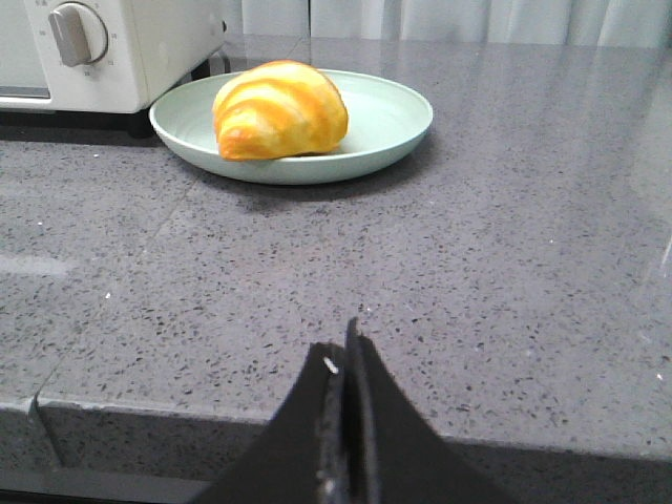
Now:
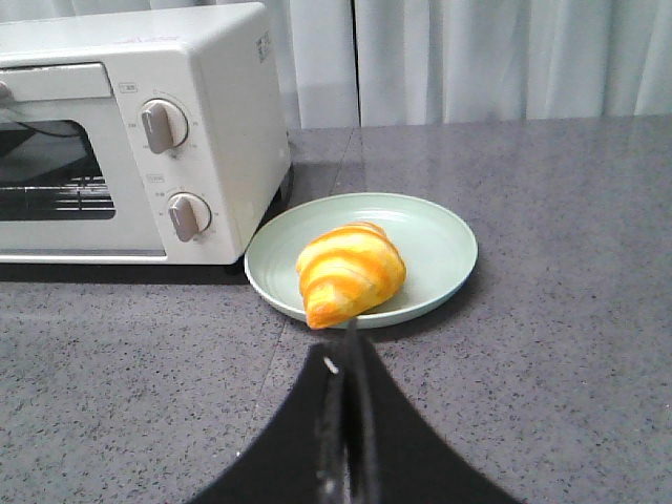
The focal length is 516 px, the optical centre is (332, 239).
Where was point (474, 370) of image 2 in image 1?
[422, 227]
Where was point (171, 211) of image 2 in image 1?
[52, 18]
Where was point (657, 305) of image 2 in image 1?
[631, 181]
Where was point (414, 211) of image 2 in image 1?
[362, 90]
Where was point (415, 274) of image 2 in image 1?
[359, 144]
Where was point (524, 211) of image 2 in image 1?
[484, 105]
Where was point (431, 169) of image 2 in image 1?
[384, 71]
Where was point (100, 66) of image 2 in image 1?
out of view
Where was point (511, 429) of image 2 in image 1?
[465, 279]
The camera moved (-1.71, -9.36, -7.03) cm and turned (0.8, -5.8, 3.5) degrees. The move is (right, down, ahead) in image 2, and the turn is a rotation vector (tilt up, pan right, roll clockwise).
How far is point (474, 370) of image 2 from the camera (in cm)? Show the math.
In image 1: (422, 227)
Lens distortion: small
Corrected for the turn = (422, 227) rotated by (-0.8, 5.8, -3.5) degrees = (476, 227)
Disparity in y = 227 - 370 = -143 px
Pixels from centre = 227 - 239 = -12 px
Depth = (focal length * move down - pixels from centre * move ahead) / disparity = (516 * (-9.36) - (-12) * (-7.03)) / (-143) = (-4829.76 - 84.36) / (-143) = -4914.12 / (-143) = 34.4 cm
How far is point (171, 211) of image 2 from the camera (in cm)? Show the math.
In image 1: (52, 18)
Lens distortion: small
Corrected for the turn = (52, 18) rotated by (-0.8, 5.8, -3.5) degrees = (106, 52)
Disparity in y = 52 - 211 = -159 px
Pixels from centre = 52 - 239 = -187 px
Depth = (focal length * move down - pixels from centre * move ahead) / disparity = (516 * (-9.36) - (-187) * (-7.03)) / (-159) = (-4829.76 - 1314.61) / (-159) = -6144.37 / (-159) = 38.6 cm
